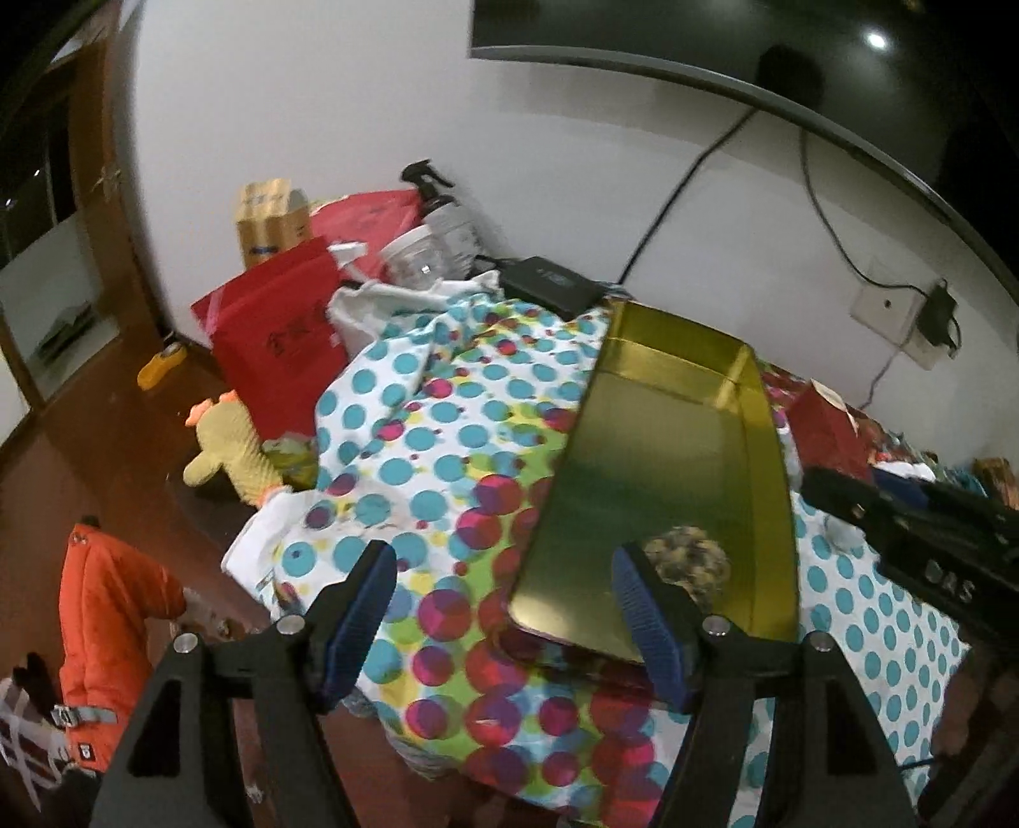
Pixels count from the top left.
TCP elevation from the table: 3.6 inches
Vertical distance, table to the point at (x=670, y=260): 2.9 inches
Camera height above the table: 8.3 inches
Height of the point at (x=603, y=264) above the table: 1.6 inches
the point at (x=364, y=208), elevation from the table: 3.4 inches
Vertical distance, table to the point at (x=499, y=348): 0.0 inches
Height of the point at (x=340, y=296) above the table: 1.6 inches
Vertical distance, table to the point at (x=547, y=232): 2.5 inches
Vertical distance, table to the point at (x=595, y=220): 3.8 inches
